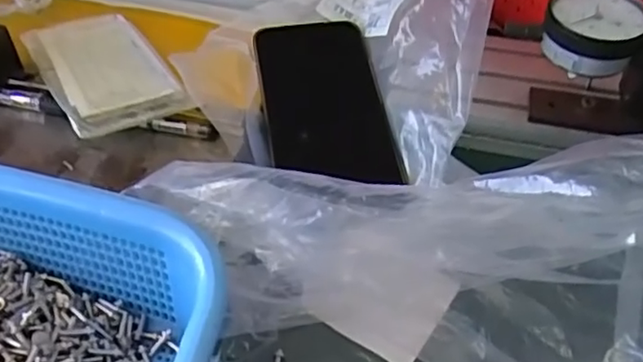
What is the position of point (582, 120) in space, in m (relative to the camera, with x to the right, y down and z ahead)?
(0.158, -0.037, 0.376)

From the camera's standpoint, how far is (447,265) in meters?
0.288

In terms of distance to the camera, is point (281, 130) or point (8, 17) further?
point (8, 17)

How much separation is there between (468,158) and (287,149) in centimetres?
12.0

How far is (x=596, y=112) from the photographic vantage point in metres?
0.375

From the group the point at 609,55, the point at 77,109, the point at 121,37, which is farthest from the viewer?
the point at 121,37

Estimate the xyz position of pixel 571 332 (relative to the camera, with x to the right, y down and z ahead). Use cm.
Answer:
(12.3, 7.4, 30.4)

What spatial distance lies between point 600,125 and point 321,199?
8.01 inches

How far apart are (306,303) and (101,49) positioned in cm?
23.9

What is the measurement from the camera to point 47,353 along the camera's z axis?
0.269 m

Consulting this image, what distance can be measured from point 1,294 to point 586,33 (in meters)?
0.326

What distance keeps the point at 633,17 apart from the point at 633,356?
17.9cm

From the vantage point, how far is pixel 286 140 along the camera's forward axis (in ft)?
1.247

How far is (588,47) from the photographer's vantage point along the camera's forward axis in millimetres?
331

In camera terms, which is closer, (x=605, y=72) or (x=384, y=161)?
(x=605, y=72)

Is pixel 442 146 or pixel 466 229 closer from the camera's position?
pixel 466 229

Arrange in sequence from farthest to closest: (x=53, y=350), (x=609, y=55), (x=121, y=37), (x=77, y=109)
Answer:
(x=121, y=37), (x=77, y=109), (x=609, y=55), (x=53, y=350)

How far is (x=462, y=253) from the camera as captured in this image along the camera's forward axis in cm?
28.7

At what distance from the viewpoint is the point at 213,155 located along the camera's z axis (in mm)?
381

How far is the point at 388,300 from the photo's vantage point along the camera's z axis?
0.959 ft

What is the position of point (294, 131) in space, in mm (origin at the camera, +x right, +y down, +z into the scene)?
(-16, -30, 382)

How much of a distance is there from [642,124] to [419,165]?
0.131m

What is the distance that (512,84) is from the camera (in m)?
0.410
